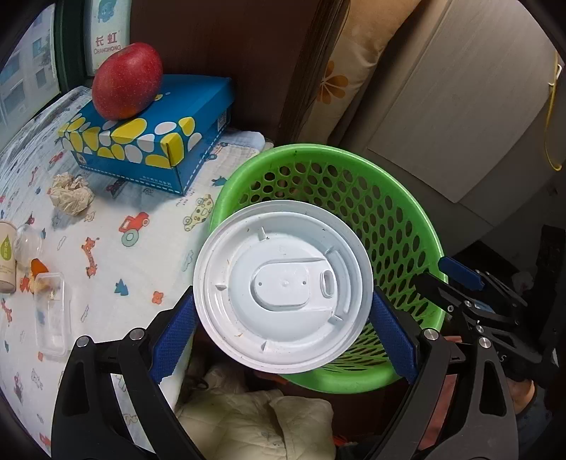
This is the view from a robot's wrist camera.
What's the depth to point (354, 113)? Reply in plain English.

The distance from the camera to point (354, 113) is 68.4 centimetres.

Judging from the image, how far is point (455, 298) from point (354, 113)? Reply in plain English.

The Euclidean distance from point (455, 298) to point (354, 113) measures 74.4 centimetres.

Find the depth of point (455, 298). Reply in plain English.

The camera sees point (455, 298) at a depth of 11.8 centimetres.

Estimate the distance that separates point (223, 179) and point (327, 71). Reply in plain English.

Between point (223, 179) and point (327, 71), the distance is 44.2 centimetres.

